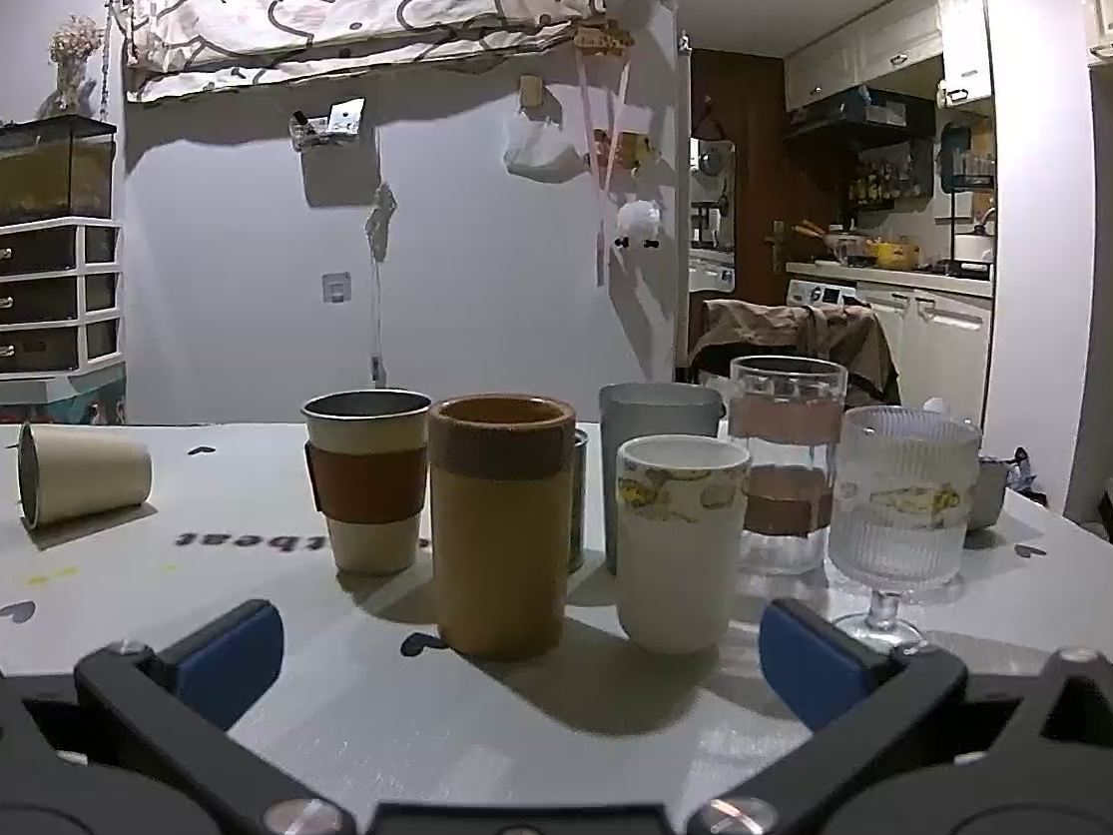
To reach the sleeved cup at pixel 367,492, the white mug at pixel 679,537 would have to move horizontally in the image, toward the left.
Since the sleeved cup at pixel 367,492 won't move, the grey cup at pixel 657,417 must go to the left in the image to meet it.
